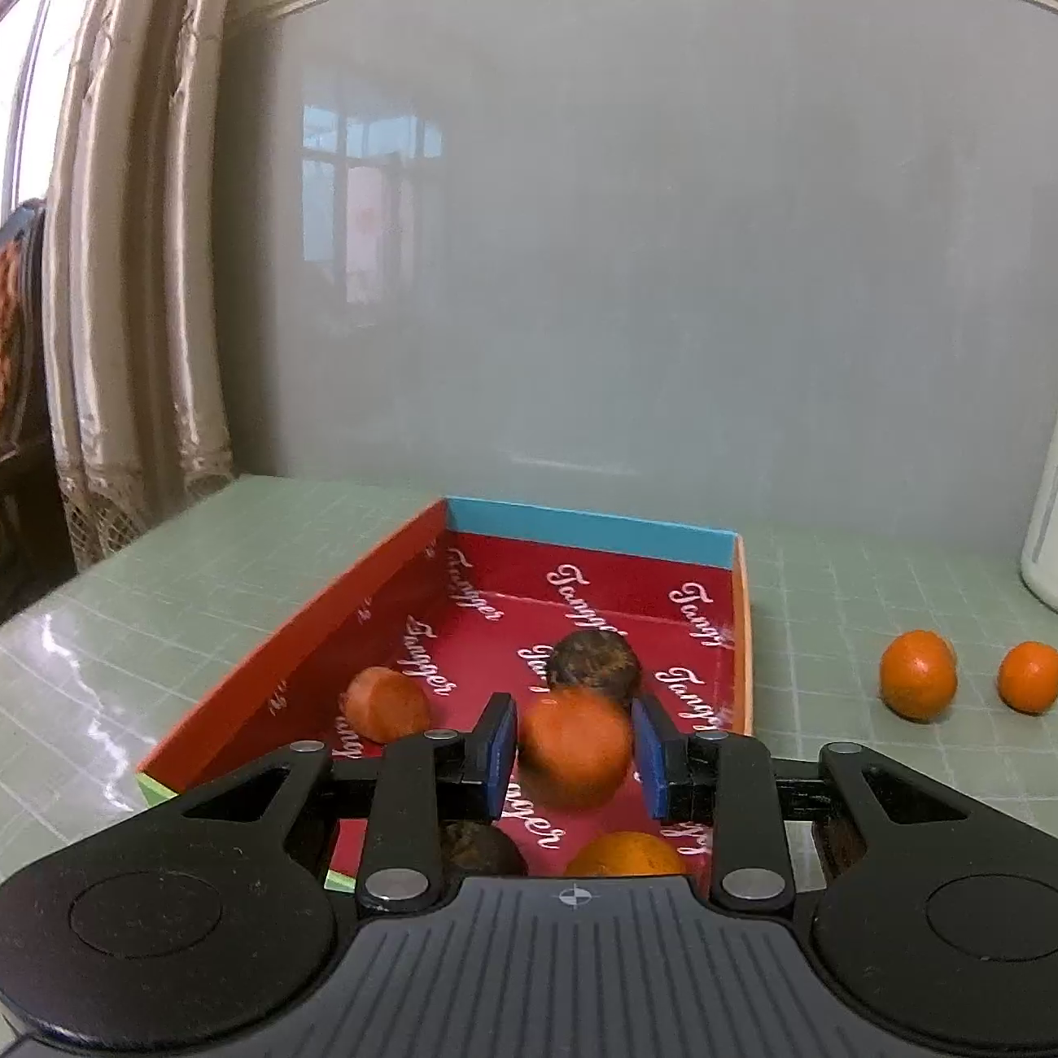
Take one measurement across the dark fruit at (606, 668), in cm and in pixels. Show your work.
Real size ≈ 4.0 cm
Edge pixels: (551, 652), (642, 679)
Apparent size = √((642 - 551)² + (679 - 652)²) = 95 px
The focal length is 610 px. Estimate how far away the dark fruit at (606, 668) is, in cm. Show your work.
Distance = focal length · real size / apparent size = 610 · 4.0 / 95 = 25.7 cm
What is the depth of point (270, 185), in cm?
46.9
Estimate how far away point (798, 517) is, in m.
0.478
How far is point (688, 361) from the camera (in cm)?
45.4
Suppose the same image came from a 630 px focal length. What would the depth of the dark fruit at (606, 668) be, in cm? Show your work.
Distance = focal length · real size / apparent size = 630 · 4.0 / 95 = 26.5 cm
